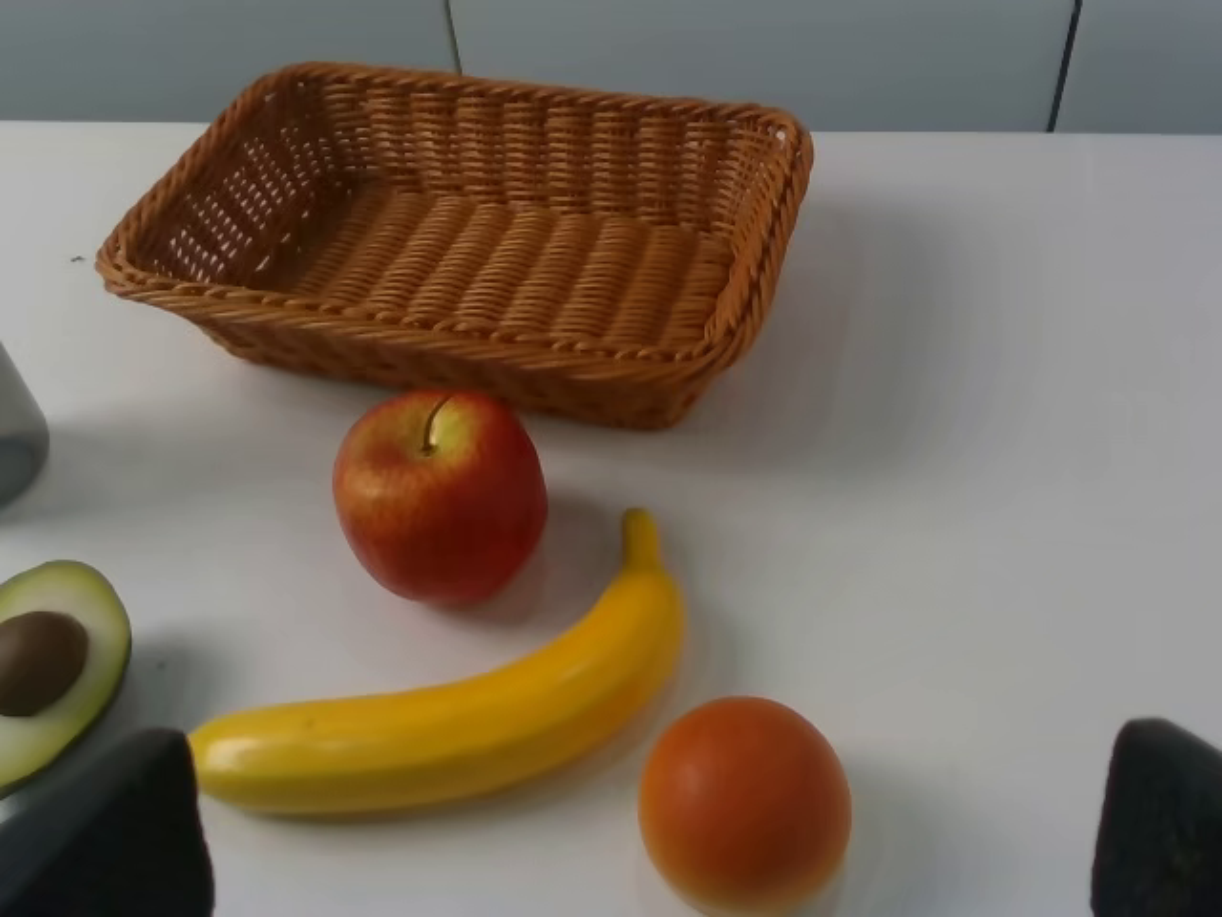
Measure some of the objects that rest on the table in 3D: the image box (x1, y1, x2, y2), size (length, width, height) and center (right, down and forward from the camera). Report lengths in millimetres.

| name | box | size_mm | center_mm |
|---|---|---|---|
| red apple | [332, 390, 548, 606] | [71, 65, 68] | [-61, 22, 433] |

